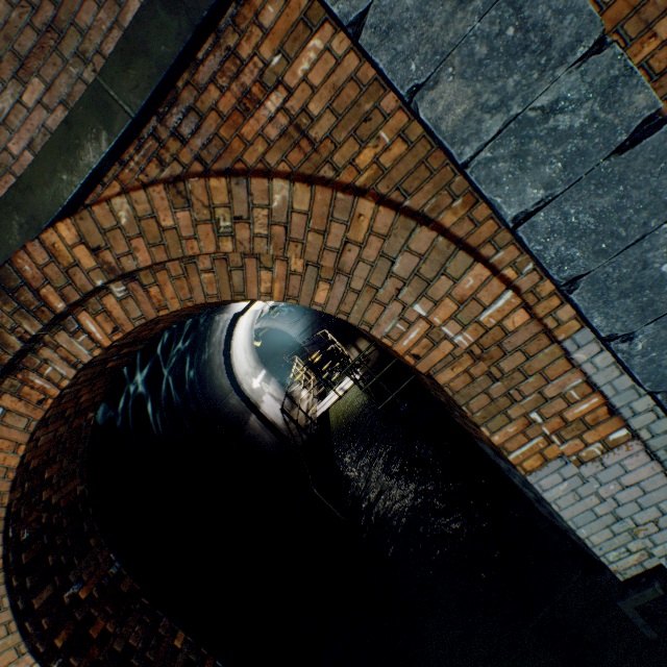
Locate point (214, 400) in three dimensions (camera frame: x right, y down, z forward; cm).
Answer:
(-295, 166, 823)

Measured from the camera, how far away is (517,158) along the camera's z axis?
151cm

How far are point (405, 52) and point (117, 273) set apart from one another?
1.88m

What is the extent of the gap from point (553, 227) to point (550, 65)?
2.14 ft

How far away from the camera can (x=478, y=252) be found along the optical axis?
1845 mm

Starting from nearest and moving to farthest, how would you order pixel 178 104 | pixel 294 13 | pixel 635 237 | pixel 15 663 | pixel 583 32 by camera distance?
pixel 583 32
pixel 635 237
pixel 294 13
pixel 178 104
pixel 15 663

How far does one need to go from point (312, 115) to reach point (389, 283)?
992 millimetres

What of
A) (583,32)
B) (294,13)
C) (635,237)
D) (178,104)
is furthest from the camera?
(178,104)

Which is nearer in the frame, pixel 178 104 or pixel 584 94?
pixel 584 94

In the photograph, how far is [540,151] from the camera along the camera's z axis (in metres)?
1.48

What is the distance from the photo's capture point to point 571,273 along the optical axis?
5.31 ft

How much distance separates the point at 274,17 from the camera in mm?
1677

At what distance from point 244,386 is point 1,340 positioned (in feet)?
29.9

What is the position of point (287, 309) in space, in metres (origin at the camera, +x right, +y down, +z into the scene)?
(-2.56, -1.35, 18.39)

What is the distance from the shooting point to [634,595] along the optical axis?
7.38 feet

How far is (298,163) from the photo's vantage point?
73.1 inches

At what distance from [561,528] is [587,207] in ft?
9.25

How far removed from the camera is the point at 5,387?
83.7 inches

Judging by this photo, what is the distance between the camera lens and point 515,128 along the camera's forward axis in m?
1.47

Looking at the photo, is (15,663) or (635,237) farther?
(15,663)

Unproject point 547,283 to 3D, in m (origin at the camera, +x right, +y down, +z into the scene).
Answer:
(1.17, -0.27, 1.83)

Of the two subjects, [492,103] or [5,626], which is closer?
[492,103]

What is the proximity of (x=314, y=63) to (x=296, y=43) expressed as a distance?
0.13 meters
